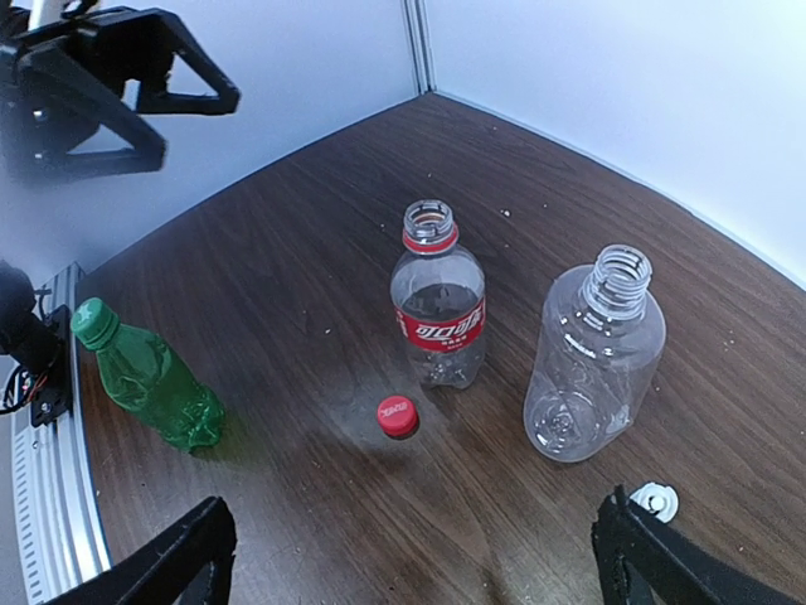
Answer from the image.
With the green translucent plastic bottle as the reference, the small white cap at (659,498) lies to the right in the picture.
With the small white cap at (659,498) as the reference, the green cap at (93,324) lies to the left in the picture.
